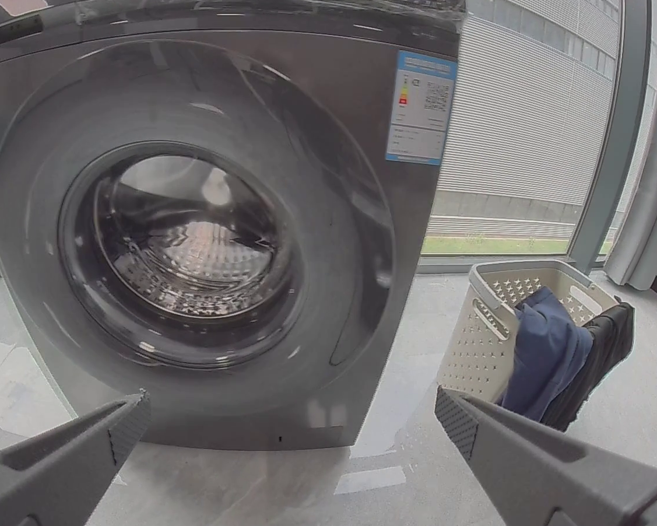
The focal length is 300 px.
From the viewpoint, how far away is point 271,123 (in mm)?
232

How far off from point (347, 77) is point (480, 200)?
1.259 m

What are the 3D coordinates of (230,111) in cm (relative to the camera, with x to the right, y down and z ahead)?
(-7.8, -12.4, 22.2)

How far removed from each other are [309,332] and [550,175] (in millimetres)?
1579

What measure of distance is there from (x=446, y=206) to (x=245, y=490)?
1237 millimetres

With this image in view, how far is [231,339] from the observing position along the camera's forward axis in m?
0.399

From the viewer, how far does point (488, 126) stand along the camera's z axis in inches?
44.79

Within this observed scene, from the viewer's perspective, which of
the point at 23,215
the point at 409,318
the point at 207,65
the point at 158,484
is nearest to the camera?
the point at 207,65

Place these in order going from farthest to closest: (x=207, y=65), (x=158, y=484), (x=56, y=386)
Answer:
(x=56, y=386) → (x=158, y=484) → (x=207, y=65)

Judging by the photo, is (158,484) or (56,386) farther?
(56,386)

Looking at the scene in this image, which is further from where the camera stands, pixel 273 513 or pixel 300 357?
pixel 273 513

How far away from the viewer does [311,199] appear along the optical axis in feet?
0.914

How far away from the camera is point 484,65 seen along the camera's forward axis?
0.999m

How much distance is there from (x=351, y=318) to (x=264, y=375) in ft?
0.478

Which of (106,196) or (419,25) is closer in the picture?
(419,25)

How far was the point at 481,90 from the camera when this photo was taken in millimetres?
1052

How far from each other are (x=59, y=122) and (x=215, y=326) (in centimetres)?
32.1

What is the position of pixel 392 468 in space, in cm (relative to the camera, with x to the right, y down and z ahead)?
(14.7, 44.0, 58.7)

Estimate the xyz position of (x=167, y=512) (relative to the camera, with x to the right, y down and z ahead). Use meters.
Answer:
(-0.281, 0.476, 0.426)

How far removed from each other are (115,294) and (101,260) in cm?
5.5

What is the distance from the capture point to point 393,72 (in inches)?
10.10

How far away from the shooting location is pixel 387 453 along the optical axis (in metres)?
0.617

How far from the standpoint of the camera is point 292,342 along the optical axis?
36.8 cm
